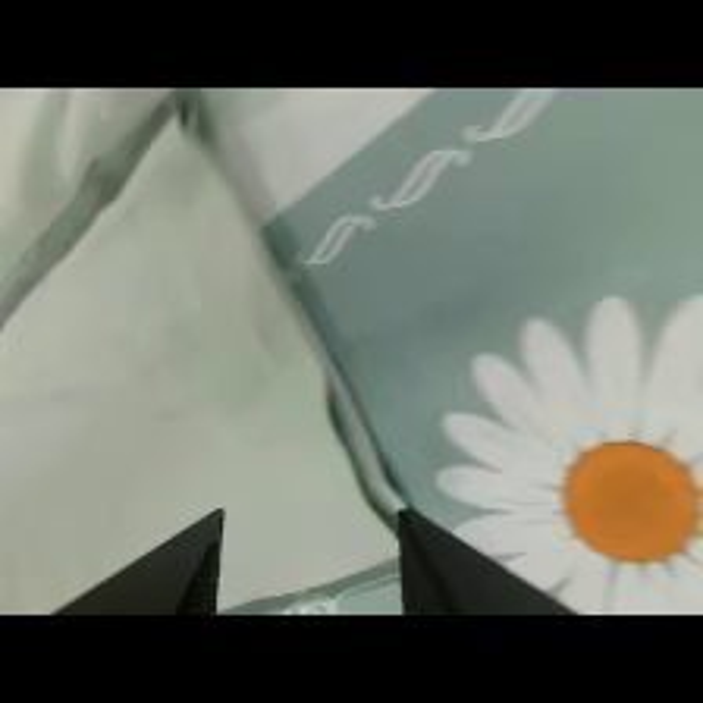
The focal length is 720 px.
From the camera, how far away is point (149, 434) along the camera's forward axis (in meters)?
0.329

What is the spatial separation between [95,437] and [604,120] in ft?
0.850

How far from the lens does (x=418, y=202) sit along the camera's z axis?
0.230m

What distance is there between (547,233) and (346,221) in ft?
0.222

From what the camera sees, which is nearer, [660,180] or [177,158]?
[660,180]

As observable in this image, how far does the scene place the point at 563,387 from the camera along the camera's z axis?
0.222 m

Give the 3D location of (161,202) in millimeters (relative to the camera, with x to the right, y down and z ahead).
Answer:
(-57, -75, 288)

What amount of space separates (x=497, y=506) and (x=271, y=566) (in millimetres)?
110

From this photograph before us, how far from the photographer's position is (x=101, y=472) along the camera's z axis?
0.357 m

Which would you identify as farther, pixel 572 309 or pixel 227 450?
pixel 227 450

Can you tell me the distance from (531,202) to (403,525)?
0.337 feet

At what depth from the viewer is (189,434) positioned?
0.315 m

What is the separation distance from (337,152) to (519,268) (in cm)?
7.3

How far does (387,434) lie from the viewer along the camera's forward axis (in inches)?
10.27

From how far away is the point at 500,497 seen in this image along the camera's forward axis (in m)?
0.244

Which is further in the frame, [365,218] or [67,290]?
[67,290]

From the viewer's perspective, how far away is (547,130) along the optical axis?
0.669 feet

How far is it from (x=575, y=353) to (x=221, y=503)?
0.166 meters

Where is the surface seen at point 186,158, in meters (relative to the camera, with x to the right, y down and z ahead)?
(-0.045, -0.089, 0.276)

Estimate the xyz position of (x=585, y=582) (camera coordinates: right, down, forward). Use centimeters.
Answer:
(9.2, 6.3, 23.6)

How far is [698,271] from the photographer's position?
0.634 ft
